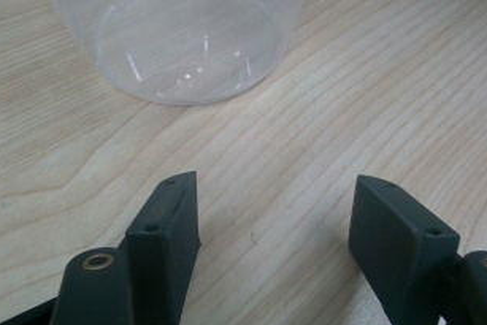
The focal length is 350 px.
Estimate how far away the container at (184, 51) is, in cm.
15.2
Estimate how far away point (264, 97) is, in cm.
13.9
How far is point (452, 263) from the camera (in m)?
0.067
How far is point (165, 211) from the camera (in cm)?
7.5
